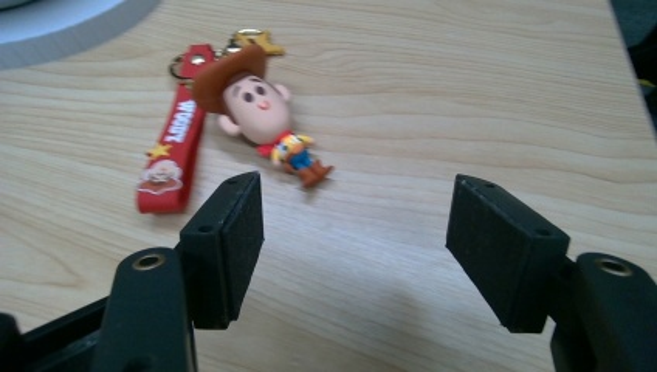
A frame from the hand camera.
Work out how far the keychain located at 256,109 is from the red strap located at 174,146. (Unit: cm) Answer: 4.1
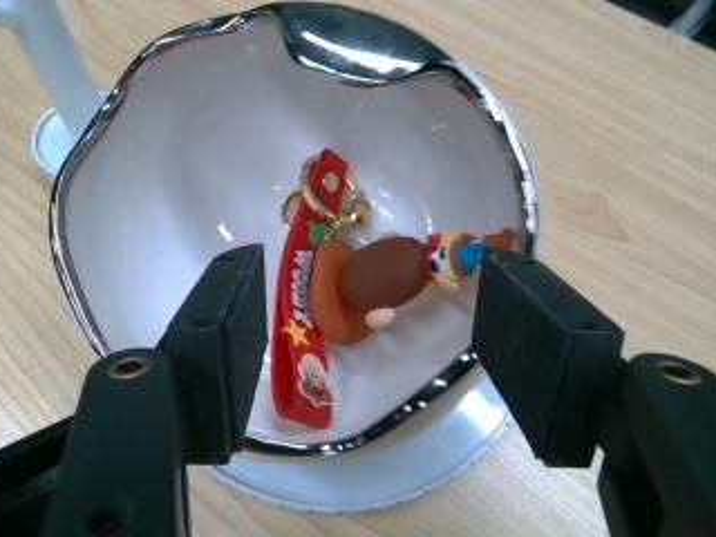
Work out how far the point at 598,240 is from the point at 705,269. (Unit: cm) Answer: 5.2
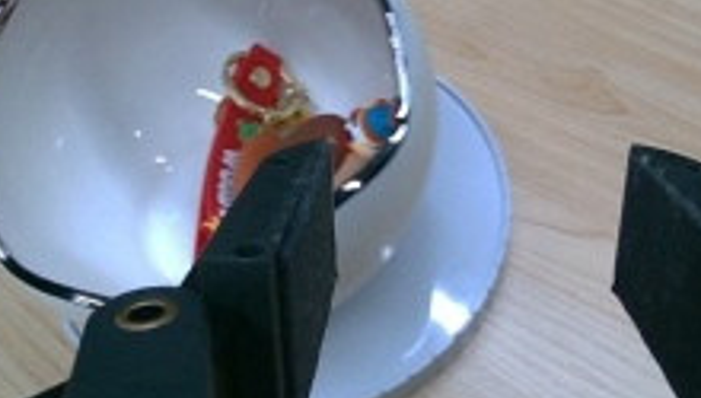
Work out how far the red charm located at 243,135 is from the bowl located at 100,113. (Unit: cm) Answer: 4.9
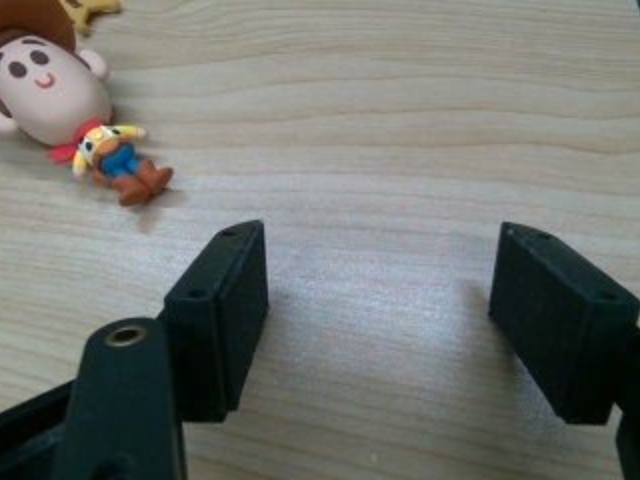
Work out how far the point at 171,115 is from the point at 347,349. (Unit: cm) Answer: 9.5
